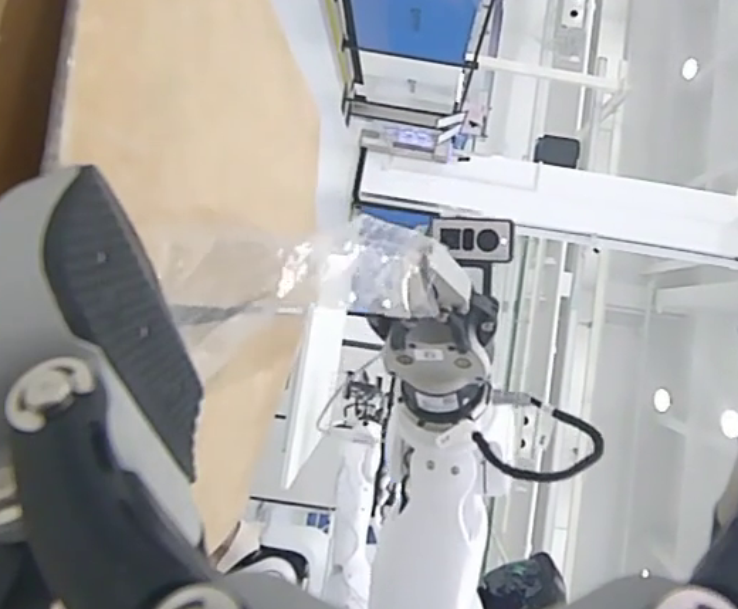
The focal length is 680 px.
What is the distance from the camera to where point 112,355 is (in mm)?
95

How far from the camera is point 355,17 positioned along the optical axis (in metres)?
4.74

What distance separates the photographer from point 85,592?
7.6 centimetres

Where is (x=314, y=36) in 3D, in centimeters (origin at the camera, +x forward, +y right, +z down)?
(430.8, -36.7, -175.8)

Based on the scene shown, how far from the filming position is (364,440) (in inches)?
76.77

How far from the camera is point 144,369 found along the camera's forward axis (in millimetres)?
103

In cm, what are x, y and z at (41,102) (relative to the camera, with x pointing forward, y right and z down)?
(12.3, -5.9, -3.6)

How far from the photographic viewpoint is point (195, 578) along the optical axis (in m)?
0.08

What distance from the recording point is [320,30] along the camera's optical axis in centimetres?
441.1

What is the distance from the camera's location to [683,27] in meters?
6.70

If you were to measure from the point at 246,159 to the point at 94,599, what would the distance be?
0.17 m

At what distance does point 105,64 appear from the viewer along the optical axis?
5.19 inches

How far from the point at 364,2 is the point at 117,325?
4828 mm

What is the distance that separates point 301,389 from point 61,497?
1.67m

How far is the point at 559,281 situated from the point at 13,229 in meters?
7.39

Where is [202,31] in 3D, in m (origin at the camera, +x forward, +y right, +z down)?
(0.175, -0.044, -0.072)
